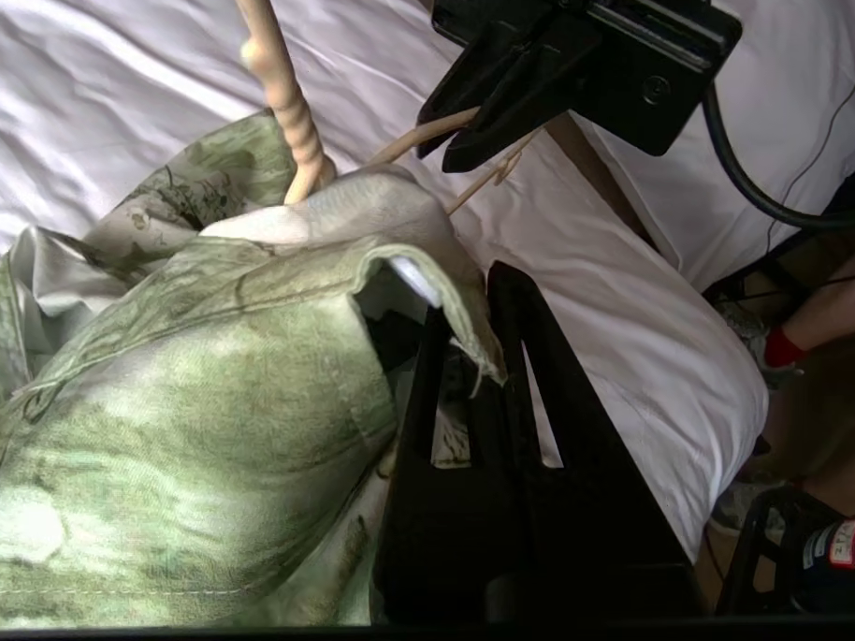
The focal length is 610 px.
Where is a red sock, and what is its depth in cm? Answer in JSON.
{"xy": [783, 354], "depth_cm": 125.7}
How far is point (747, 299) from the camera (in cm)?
139.9
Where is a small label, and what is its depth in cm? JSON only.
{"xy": [849, 530], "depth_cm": 44.0}
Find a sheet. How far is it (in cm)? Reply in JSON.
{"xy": [30, 78], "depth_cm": 42.5}
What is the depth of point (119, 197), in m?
0.413
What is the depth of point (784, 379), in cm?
130.0
